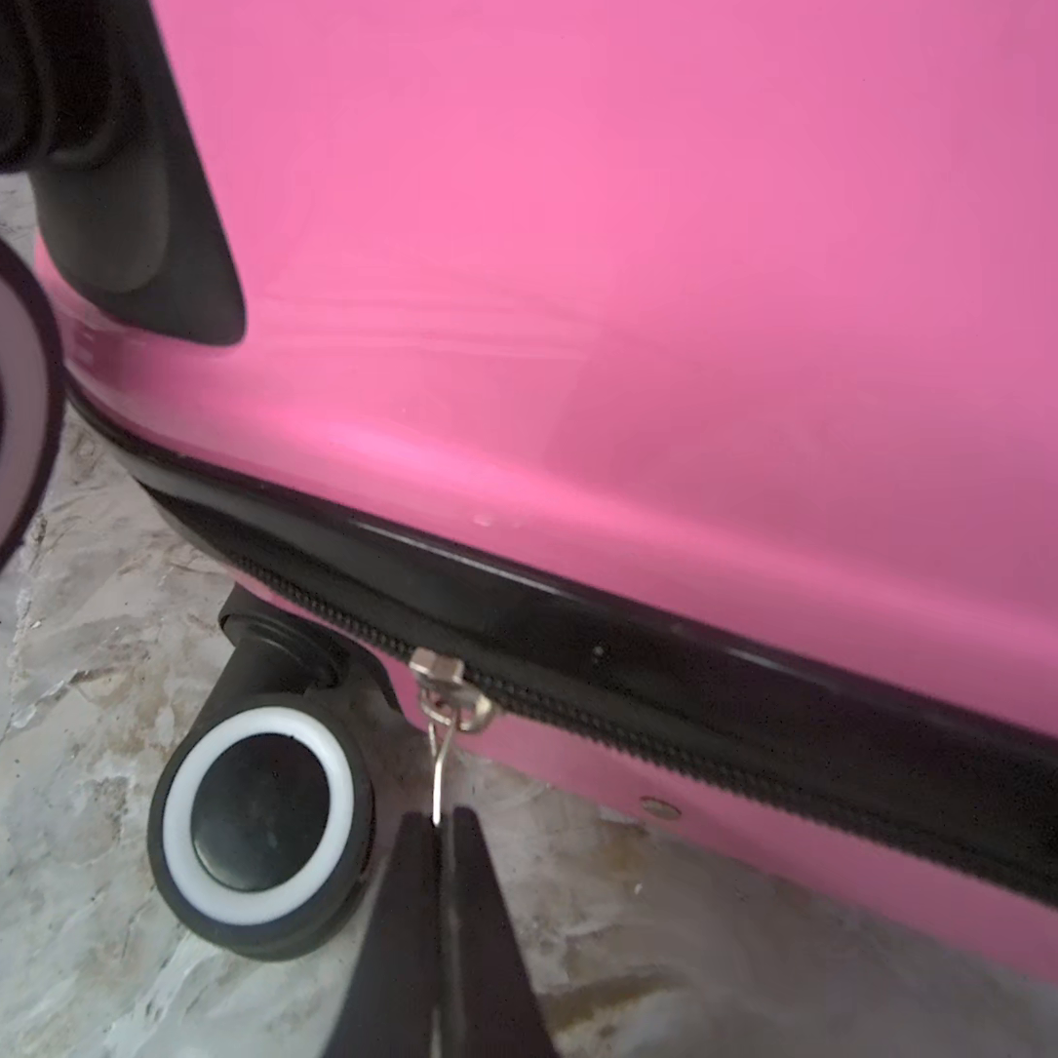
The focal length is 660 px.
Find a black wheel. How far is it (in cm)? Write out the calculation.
Location: (259, 830)
Endpoints: (152, 808), (371, 841)
Span in the image = √((371 − 152)² + (841 − 808)²) = 221 px
Actual span ≈ 5.6 cm
Distance from the camera = focal length × actual span ÷ span in the image = 660 × 5.6 ÷ 221 = 16.7 cm
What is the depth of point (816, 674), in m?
0.07
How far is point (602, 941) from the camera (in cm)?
17.9
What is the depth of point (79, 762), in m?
0.22
